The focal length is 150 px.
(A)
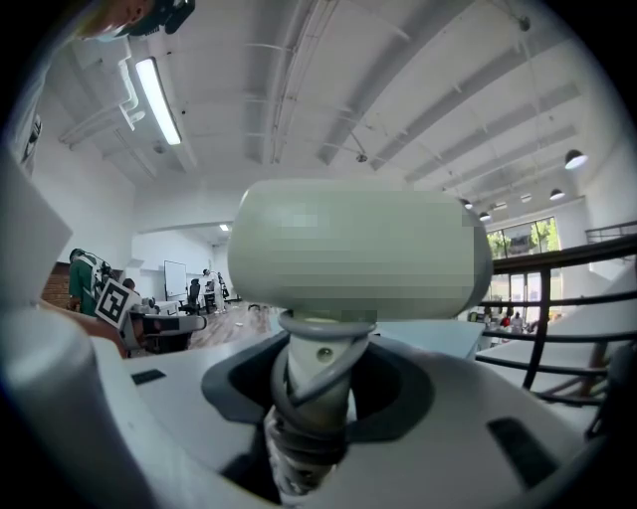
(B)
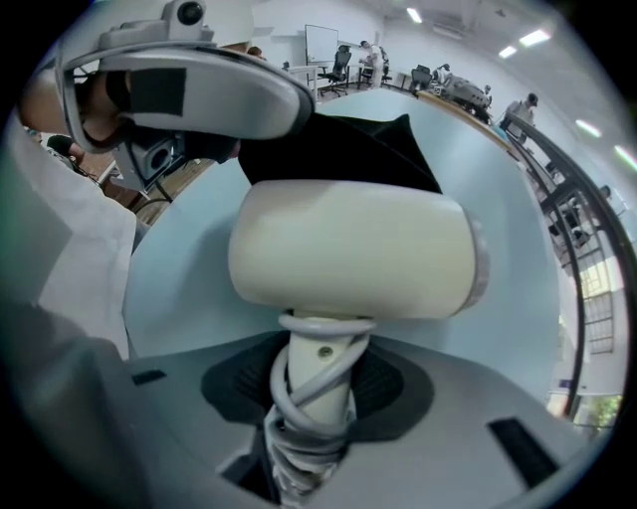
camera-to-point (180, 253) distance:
16 cm
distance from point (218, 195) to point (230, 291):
16 cm
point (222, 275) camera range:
15 cm
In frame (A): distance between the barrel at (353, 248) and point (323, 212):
2 cm
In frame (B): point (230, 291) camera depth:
15 cm
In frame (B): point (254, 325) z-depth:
13 cm
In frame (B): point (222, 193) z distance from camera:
20 cm
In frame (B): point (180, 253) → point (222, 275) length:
9 cm
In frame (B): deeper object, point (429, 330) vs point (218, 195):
point (218, 195)
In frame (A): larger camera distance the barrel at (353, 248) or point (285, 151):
point (285, 151)
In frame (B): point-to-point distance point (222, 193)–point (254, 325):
20 cm
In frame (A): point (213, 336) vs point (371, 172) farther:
point (371, 172)
